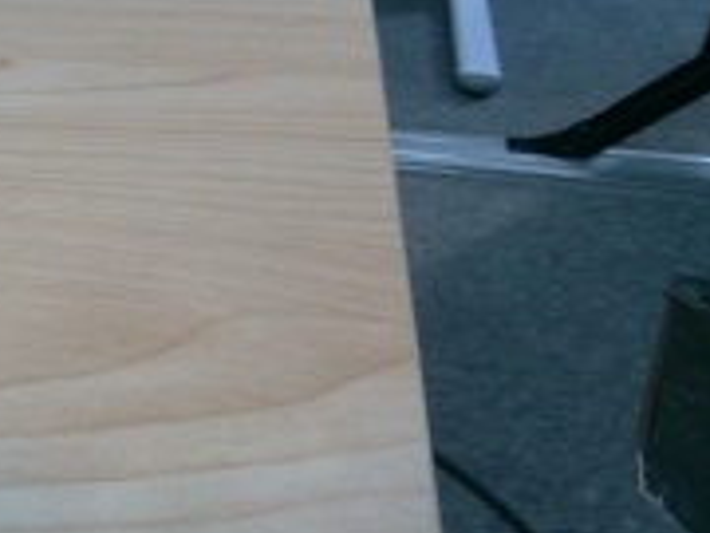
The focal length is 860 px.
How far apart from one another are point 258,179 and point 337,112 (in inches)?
1.55

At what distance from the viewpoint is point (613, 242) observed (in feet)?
4.26

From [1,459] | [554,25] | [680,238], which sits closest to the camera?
[1,459]

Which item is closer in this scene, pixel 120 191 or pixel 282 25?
pixel 120 191

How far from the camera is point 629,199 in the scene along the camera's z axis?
54.47 inches

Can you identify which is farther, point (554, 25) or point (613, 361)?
point (554, 25)

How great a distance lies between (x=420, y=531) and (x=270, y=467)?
2.7 centimetres

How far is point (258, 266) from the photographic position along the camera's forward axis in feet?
0.62

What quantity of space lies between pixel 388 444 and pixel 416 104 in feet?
4.39

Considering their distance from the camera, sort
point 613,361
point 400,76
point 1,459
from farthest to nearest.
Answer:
1. point 400,76
2. point 613,361
3. point 1,459

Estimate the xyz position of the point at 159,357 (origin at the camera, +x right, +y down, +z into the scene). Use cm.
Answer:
(-3.9, 1.8, 16.6)

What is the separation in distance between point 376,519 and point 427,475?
1.3cm

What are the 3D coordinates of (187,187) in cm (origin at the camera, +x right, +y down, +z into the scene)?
(-4.1, -1.9, 20.8)

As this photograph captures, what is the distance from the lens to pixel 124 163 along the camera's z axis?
21.2 centimetres

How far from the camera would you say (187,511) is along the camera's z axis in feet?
0.46

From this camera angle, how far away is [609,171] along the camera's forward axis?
1.44 metres

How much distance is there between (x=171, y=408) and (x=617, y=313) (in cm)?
108.7

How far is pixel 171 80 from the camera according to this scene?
0.24 m

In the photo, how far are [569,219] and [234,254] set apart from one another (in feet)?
3.89

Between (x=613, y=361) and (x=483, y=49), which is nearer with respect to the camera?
(x=613, y=361)

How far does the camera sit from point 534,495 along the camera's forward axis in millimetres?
943

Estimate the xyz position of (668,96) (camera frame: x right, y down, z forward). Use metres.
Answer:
(0.439, -0.242, 1.327)

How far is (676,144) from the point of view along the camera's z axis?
1.47 meters
